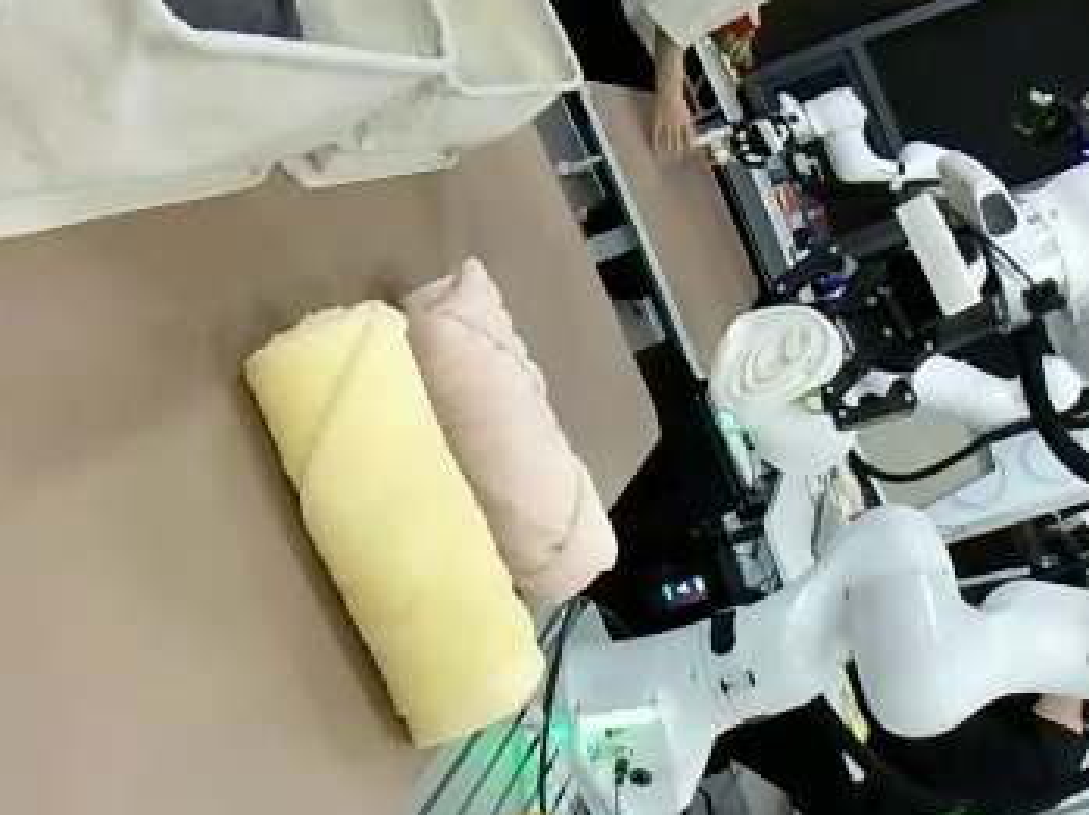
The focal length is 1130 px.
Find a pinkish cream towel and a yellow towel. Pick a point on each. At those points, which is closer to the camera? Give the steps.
Pinkish cream towel: pixel (485, 385), depth ≈ 66.6 cm
Yellow towel: pixel (388, 507), depth ≈ 51.8 cm
Comparison: 51.8 < 66.6
Closer: yellow towel
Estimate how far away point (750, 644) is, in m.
1.045
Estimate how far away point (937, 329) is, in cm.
72.2
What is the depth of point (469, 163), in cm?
91.8
